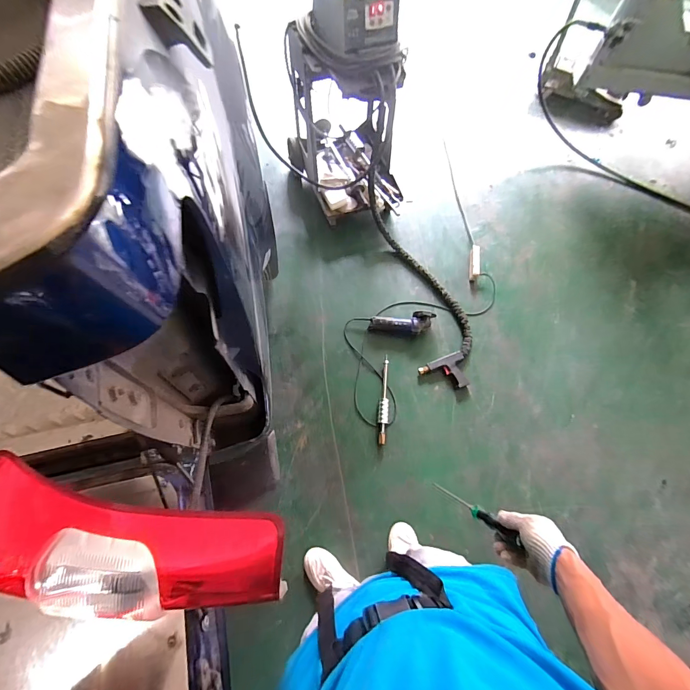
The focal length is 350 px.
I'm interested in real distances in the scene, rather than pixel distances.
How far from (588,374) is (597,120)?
1.652m

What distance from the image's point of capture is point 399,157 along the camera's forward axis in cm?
216.0

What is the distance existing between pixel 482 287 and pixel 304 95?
1167 millimetres

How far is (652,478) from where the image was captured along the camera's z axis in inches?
55.14

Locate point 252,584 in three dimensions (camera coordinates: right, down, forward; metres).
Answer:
(-0.117, 0.300, 0.433)

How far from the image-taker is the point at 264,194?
1.003m

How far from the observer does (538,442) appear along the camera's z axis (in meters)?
1.453

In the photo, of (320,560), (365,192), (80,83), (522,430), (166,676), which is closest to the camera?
(80,83)

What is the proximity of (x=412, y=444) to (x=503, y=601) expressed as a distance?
0.955 meters

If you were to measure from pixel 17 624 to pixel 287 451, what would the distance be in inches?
36.02

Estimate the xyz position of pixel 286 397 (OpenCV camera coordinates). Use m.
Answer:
(-0.248, 0.221, 1.467)

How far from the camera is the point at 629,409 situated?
152.2 centimetres

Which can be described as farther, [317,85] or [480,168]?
[480,168]

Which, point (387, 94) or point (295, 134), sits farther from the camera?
point (295, 134)

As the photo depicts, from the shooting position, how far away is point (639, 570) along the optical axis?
1254mm

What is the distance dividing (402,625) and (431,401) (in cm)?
118.9

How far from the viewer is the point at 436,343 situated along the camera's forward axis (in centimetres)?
160.3

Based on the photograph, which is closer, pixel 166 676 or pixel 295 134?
pixel 166 676

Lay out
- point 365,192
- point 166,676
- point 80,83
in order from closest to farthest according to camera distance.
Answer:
point 80,83
point 166,676
point 365,192

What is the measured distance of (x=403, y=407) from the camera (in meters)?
1.477

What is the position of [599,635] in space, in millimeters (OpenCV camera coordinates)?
(279, 319, 393)

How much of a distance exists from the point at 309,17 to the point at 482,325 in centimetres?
140.1

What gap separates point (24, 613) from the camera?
1.636ft
